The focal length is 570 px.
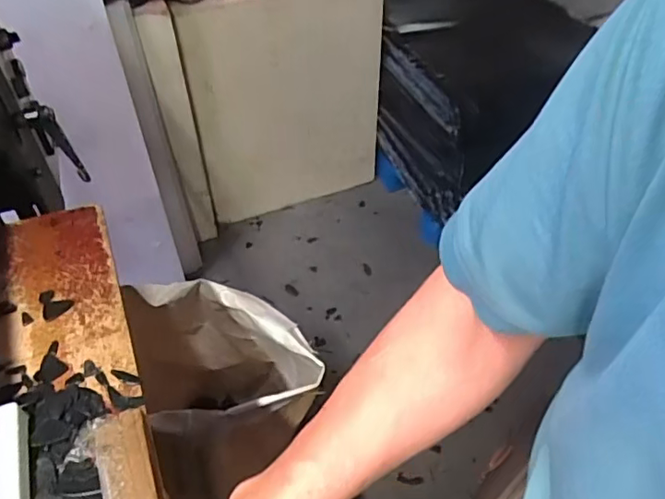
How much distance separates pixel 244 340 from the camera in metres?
1.12

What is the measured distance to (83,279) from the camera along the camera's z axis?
54.5 cm

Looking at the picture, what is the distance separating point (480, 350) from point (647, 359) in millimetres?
144

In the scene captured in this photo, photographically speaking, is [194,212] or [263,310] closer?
[263,310]

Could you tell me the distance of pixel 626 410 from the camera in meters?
0.25

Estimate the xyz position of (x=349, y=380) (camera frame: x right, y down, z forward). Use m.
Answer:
(0.011, 0.088, 0.379)

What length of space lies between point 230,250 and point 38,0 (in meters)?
0.84

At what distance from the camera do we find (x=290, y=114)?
1.80m

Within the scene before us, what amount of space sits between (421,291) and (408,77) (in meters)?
1.38

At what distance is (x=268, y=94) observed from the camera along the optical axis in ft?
5.68

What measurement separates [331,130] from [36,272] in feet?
4.56

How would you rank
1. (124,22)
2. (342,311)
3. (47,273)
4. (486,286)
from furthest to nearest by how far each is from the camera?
1. (342,311)
2. (124,22)
3. (47,273)
4. (486,286)

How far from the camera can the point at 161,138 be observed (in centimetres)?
163.0

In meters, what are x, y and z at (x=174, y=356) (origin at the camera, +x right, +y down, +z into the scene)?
(-0.330, 0.224, 1.175)

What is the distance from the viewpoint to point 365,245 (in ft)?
6.07

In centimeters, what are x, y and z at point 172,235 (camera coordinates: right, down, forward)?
(-47.7, -3.9, 169.4)

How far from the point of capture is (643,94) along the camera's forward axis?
239mm

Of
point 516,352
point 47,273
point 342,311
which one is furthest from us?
point 342,311

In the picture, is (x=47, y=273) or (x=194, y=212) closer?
(x=47, y=273)

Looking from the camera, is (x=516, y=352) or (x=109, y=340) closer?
(x=516, y=352)

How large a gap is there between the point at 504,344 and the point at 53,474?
1.088 feet

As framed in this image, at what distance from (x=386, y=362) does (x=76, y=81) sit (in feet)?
4.24

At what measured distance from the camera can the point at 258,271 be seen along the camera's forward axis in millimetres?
1749
